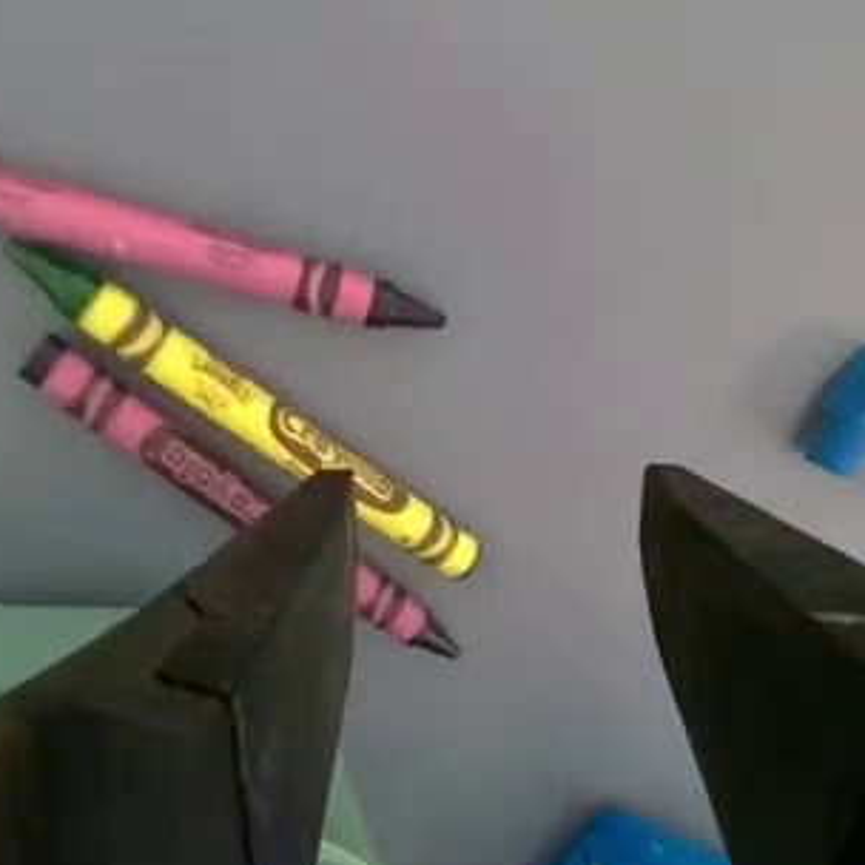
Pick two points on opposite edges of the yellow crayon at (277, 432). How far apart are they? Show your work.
Real size ≈ 9.1 cm
Edges: (12, 245), (470, 568)
Size in the image = sqrt((470 - 12)^2 + (568 - 245)^2) = 560 px
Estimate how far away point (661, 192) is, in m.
0.156
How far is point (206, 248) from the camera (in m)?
0.138
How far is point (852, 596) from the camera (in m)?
0.074
